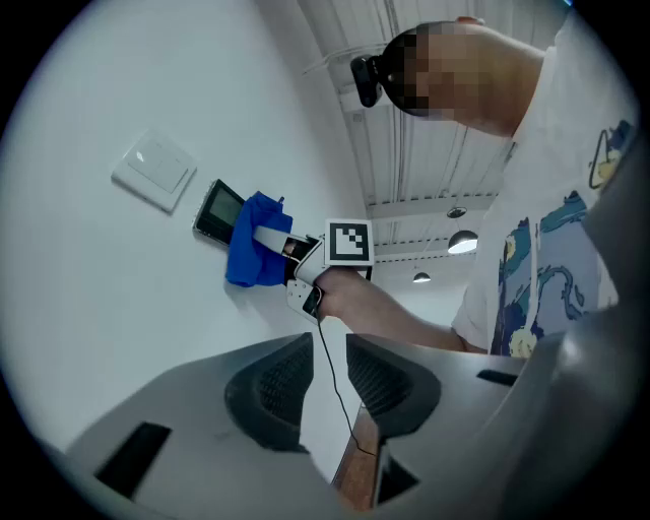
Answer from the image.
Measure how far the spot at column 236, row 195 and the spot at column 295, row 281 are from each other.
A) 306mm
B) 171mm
B
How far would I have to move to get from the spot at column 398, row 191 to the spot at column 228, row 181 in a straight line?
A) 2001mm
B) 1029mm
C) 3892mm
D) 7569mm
A
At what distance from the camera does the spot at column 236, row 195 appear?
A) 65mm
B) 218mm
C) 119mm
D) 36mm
B
